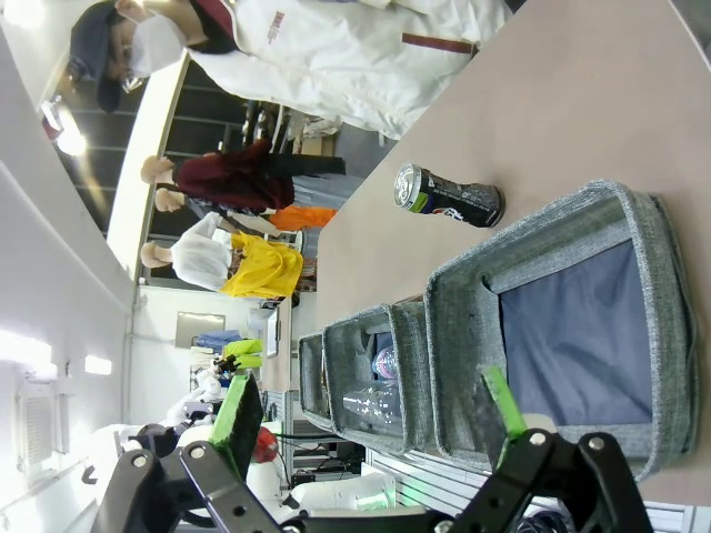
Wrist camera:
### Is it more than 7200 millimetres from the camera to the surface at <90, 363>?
no

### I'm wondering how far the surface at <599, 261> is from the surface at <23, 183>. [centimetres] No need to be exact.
About 305 centimetres, straight-line.

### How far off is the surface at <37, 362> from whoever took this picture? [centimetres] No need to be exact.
I'd estimate 227 centimetres.

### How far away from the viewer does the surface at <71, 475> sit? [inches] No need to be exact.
It's about 98 inches away.

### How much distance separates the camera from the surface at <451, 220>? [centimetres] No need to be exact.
It's roughly 60 centimetres from the lens.

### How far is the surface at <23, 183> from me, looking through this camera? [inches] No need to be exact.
Looks like 79 inches.

